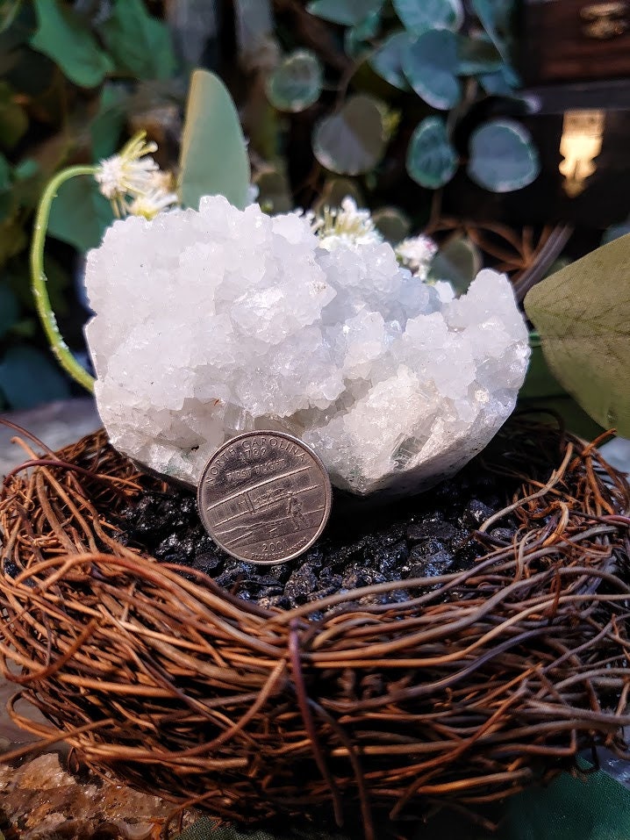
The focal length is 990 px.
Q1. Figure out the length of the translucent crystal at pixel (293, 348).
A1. around 8.0 cm

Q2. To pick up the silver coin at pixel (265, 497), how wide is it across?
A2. roughly 2.4 cm

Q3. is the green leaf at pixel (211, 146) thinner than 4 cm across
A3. yes

